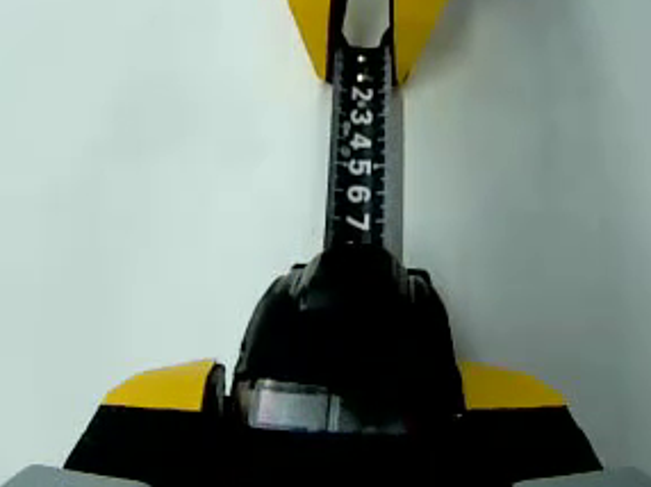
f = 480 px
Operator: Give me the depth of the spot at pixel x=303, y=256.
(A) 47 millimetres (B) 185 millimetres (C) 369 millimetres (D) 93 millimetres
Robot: B
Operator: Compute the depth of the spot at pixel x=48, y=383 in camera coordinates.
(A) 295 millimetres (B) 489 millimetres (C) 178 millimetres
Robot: C
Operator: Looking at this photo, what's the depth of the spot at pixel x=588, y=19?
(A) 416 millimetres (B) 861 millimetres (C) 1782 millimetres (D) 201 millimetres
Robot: D
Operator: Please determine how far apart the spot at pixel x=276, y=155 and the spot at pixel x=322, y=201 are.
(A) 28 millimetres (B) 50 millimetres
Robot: A
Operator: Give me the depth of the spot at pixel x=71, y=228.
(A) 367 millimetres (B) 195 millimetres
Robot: B
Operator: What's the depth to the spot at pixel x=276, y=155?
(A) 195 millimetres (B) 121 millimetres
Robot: A
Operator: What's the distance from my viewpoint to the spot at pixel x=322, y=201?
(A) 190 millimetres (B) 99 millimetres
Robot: A
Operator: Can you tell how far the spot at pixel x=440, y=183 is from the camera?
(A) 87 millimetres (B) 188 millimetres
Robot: B
